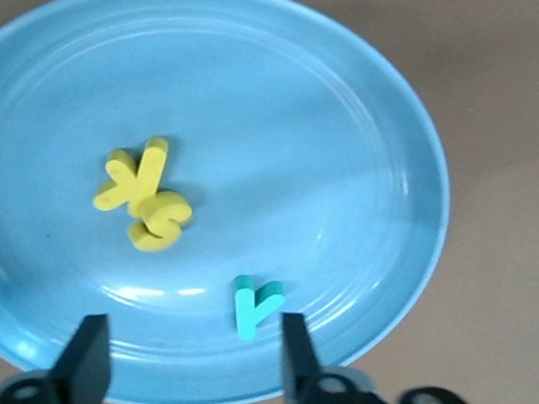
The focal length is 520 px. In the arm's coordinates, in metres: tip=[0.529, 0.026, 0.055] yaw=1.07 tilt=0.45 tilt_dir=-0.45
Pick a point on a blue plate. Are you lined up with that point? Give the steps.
Blue plate: at (309, 167)
Going straight down, the gripper lands at: (198, 225)
Offset right in the picture ≈ 0.044 m
Offset up in the picture ≈ 0.026 m
Picture right, in the arm's axes = (cos(yaw), sin(yaw)) = (cos(1.07), sin(1.07)) = (0.480, 0.877)
Picture up, in the arm's axes = (-sin(yaw), cos(yaw)) = (-0.877, 0.480)
Move = offset right × picture right + offset up × picture up = 0.044 × (0.480, 0.877) + 0.026 × (-0.877, 0.480) = (-0.002, 0.051) m
New position = tip + move = (0.529, 0.026) + (-0.002, 0.051) = (0.527, 0.077) m
Length of the move = √((-0.002)² + 0.051²) = 0.051 m
Lined up (within 0.02 m)? 0.051 ≥ 0.02, so no
